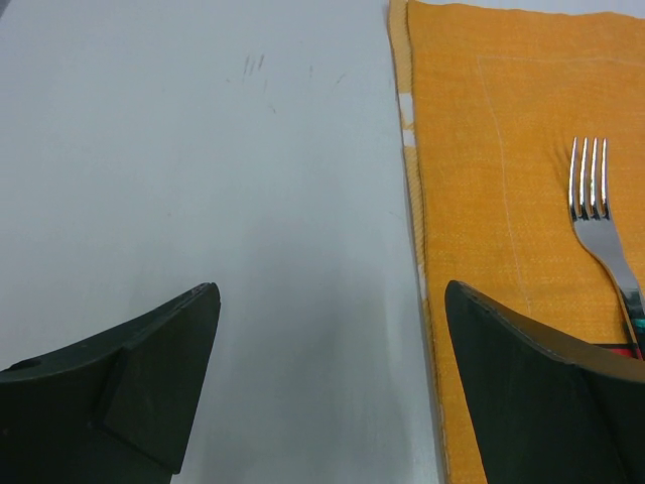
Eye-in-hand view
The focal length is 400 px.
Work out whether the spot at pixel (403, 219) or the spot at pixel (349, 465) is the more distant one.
The spot at pixel (403, 219)

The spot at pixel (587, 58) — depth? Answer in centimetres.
26.6 centimeters

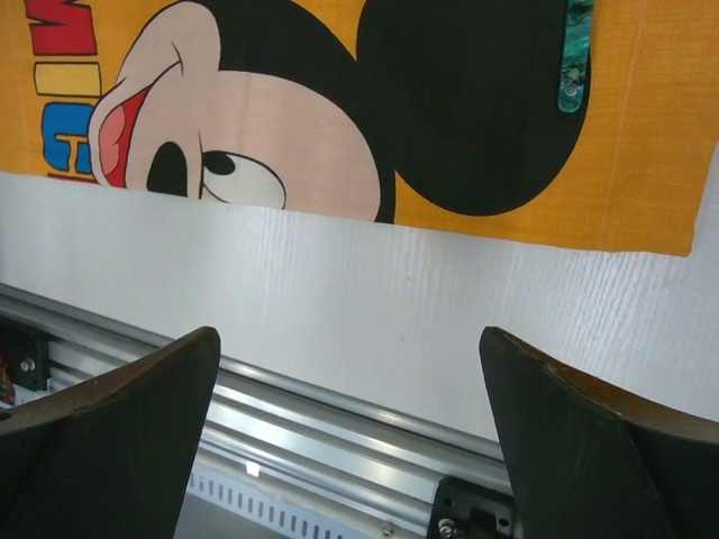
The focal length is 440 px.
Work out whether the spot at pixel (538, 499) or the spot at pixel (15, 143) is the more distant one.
The spot at pixel (15, 143)

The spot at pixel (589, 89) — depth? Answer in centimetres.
23.9 centimeters

